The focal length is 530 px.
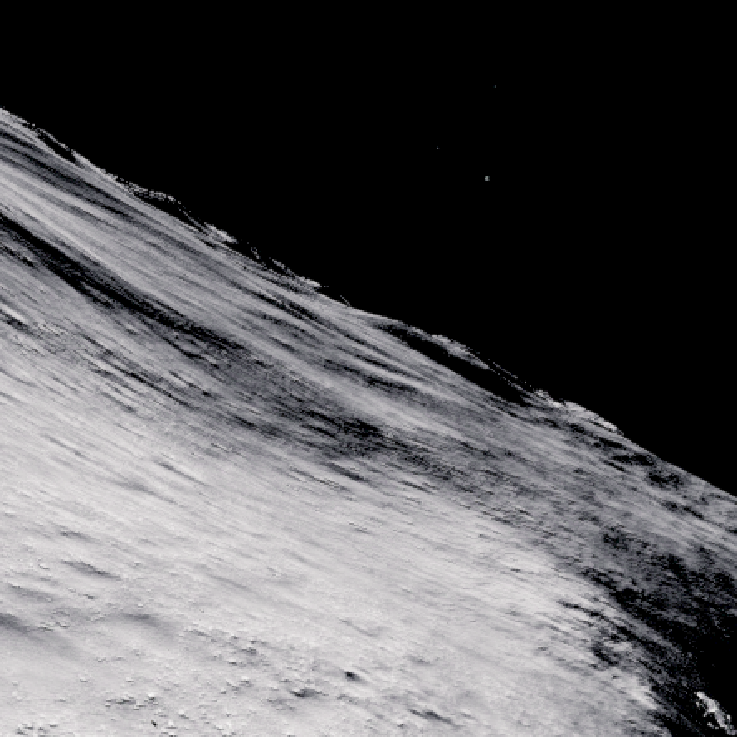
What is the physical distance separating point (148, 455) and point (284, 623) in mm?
8610

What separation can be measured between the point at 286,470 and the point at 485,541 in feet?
38.0

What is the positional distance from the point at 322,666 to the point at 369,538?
11.7m

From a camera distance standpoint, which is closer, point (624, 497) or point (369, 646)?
point (369, 646)

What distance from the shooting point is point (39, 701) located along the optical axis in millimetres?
4548

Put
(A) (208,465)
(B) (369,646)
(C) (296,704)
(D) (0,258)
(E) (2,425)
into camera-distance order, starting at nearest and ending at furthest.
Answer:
(C) (296,704) → (B) (369,646) → (E) (2,425) → (A) (208,465) → (D) (0,258)

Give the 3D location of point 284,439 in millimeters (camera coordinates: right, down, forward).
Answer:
(-4460, 4004, 29650)

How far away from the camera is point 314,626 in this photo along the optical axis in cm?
908

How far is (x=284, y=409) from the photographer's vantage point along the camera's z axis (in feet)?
118

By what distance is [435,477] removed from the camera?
37.6 metres

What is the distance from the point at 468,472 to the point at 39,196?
58.4m

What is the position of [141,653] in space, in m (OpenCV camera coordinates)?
(-2.44, 3.13, 5.90)

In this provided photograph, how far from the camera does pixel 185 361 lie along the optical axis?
33.5 m

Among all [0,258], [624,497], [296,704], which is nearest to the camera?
[296,704]

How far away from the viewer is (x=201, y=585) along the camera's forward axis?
8569 millimetres

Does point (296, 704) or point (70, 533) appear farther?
point (70, 533)

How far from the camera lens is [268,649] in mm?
7386

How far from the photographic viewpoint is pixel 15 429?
11.8 metres

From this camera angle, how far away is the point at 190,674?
5906mm

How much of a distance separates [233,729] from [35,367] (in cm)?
1643

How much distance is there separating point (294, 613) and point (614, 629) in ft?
64.3

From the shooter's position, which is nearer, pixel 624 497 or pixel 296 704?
pixel 296 704

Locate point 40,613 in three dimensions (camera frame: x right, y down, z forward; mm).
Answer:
(-3375, 2579, 5792)
